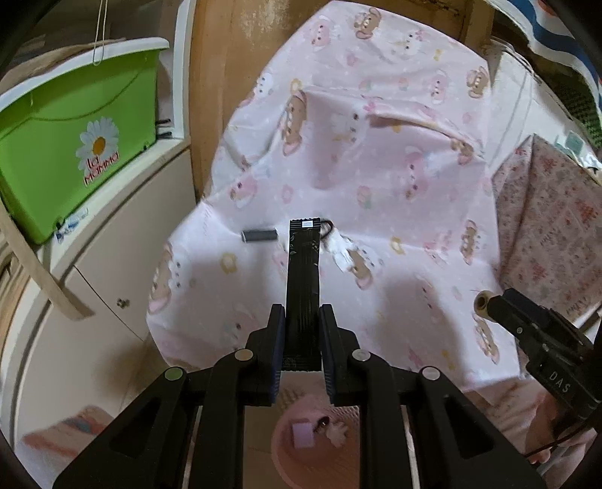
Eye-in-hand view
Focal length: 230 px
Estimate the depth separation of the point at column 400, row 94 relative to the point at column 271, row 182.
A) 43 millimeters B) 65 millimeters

B) 65 millimeters

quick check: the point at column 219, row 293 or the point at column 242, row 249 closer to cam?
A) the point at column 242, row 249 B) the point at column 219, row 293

B) the point at column 219, row 293

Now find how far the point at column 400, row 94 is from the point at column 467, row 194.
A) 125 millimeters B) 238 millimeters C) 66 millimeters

B) 238 millimeters

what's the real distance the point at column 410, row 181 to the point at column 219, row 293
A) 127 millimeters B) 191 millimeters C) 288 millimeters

C) 288 millimeters

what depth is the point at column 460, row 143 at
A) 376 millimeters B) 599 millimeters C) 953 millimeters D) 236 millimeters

D) 236 millimeters

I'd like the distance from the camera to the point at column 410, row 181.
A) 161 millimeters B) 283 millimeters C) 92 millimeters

B) 283 millimeters

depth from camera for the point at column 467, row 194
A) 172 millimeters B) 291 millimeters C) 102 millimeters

B) 291 millimeters

